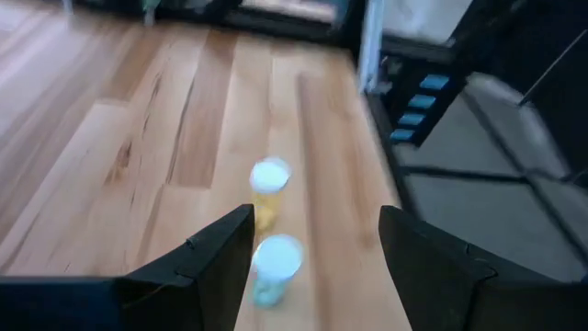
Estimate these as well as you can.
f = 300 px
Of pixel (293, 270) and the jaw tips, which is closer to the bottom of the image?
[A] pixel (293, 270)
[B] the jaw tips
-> A
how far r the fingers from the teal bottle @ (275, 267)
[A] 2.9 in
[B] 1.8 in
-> A
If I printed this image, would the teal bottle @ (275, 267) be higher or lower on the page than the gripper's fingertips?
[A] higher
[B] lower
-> B
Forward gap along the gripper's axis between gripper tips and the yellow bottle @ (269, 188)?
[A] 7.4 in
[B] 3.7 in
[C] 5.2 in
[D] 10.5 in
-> B
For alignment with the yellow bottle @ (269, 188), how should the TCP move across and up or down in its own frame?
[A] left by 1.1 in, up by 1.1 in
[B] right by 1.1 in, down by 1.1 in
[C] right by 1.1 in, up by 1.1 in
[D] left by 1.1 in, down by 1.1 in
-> D
